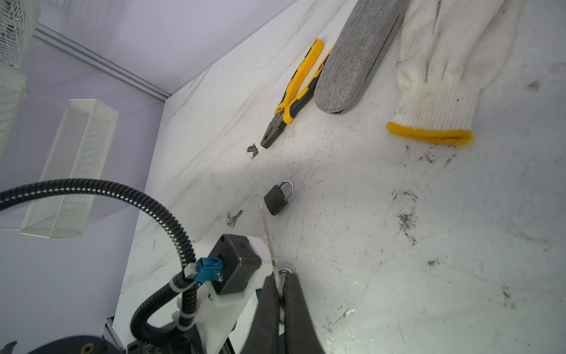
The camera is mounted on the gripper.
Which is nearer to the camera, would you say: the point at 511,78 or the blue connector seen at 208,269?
The blue connector seen at 208,269
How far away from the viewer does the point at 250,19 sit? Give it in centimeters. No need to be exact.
46 cm
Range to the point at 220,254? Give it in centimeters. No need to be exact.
15 cm
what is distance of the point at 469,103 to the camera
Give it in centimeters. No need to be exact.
18 cm
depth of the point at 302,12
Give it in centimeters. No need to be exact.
36 cm
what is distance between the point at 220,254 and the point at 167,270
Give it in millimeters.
398 mm
